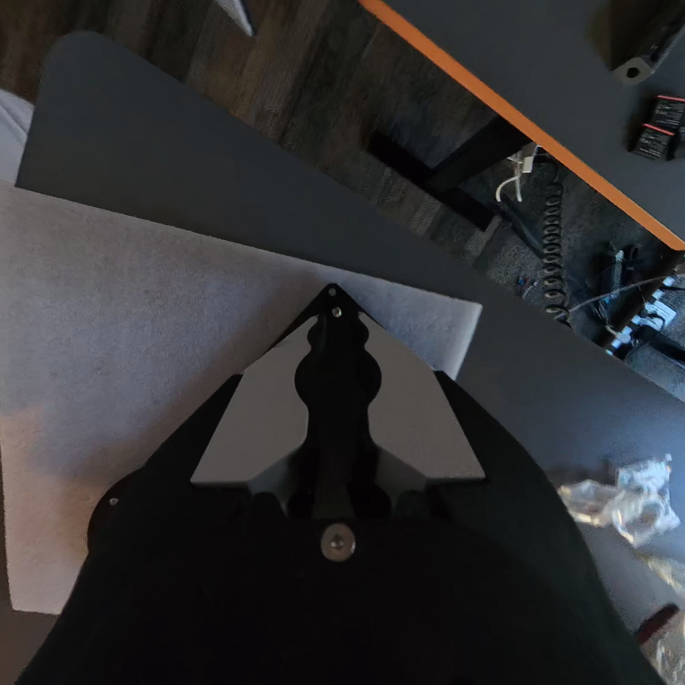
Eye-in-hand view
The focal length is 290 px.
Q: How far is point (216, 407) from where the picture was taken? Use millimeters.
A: 83 mm
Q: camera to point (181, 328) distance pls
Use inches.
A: 6.8 in
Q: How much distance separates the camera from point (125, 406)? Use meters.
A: 0.183 m
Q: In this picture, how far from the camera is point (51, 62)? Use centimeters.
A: 13.7 cm
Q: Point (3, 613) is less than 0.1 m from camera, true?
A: no
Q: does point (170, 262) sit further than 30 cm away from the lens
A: no
